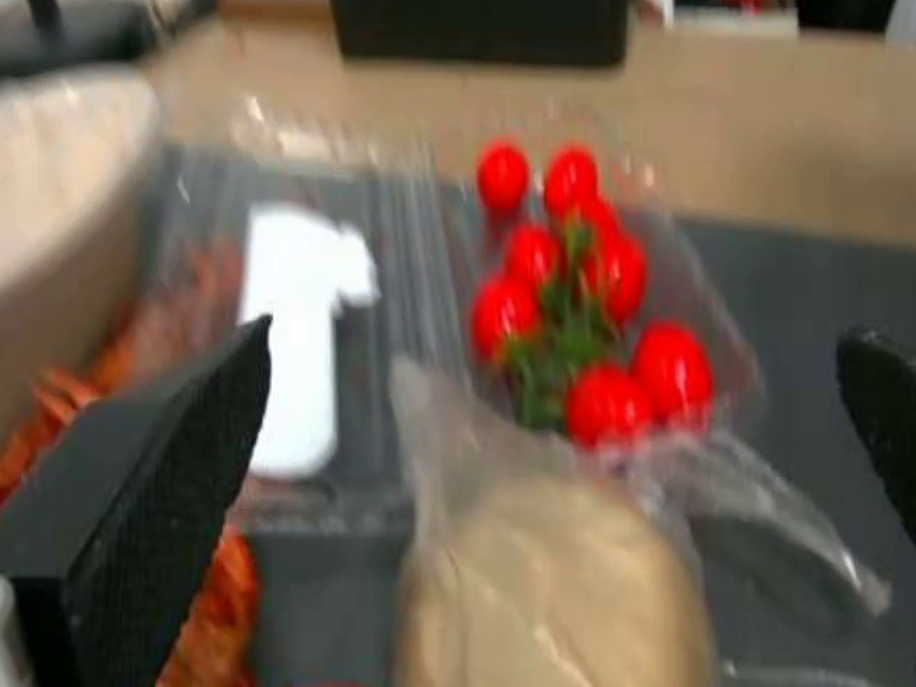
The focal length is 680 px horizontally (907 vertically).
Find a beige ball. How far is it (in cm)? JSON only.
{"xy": [555, 633], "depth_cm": 14.4}
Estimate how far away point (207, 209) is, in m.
0.299
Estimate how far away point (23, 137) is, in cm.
31.4
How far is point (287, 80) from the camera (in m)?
0.522
